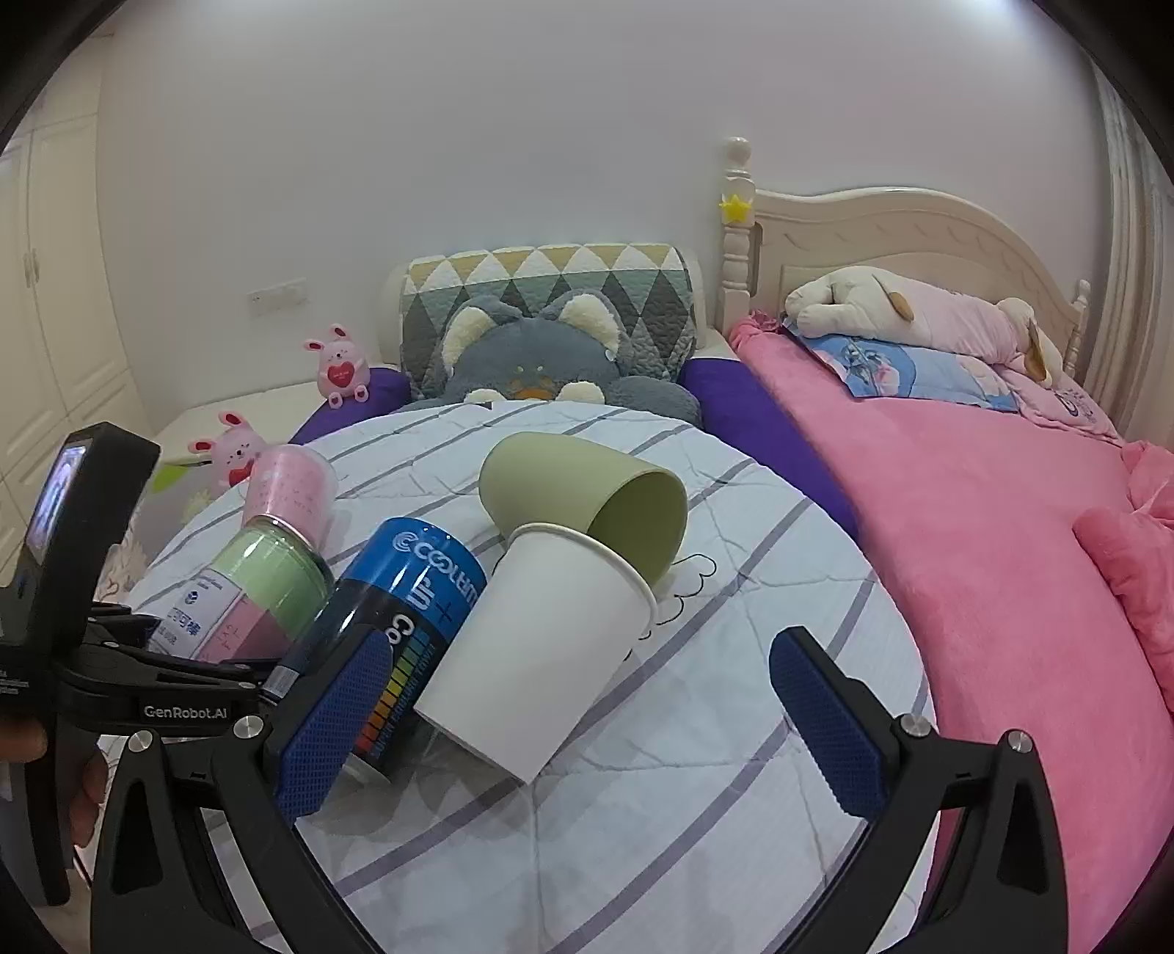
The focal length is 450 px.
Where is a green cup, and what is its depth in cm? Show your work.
Location: (515, 472)
Endpoints: (482, 467), (683, 534)
Size in the image = sqrt((683 - 482)**2 + (534 - 467)**2) = 212 px
Physical size ~ 11.7 cm
Depth = focal length * physical size / size in the image = 450 * 11.7 / 212 = 24.8 cm
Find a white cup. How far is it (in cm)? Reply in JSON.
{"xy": [560, 614], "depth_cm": 16.1}
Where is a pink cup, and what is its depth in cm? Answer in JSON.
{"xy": [291, 485], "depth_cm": 24.7}
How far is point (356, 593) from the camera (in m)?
0.166
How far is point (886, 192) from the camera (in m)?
0.781
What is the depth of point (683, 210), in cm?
92.9
